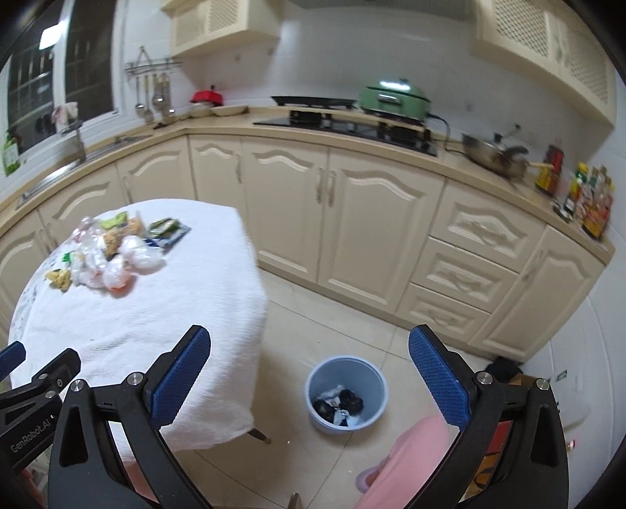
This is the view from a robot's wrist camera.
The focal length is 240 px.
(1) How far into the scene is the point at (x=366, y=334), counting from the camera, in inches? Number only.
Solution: 41.1
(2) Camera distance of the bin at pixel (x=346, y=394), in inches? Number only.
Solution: 30.6
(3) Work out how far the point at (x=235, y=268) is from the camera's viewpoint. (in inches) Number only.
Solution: 12.6
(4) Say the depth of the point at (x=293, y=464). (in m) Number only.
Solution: 0.591
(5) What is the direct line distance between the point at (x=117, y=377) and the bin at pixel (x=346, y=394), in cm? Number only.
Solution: 79.1
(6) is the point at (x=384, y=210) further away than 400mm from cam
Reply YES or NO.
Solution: YES.
